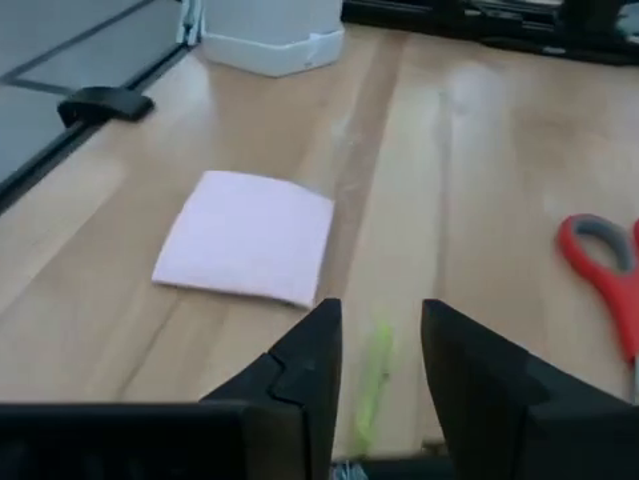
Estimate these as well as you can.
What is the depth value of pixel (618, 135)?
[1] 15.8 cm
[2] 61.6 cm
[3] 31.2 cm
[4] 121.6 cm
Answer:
[3] 31.2 cm
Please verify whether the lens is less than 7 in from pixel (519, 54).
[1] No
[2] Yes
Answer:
[1] No
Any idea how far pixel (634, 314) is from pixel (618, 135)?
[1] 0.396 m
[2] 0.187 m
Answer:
[2] 0.187 m
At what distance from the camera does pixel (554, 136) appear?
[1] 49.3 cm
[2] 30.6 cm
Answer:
[2] 30.6 cm
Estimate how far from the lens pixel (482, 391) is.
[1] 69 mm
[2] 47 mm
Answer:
[1] 69 mm
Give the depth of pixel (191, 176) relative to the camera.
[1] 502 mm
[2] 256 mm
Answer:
[2] 256 mm
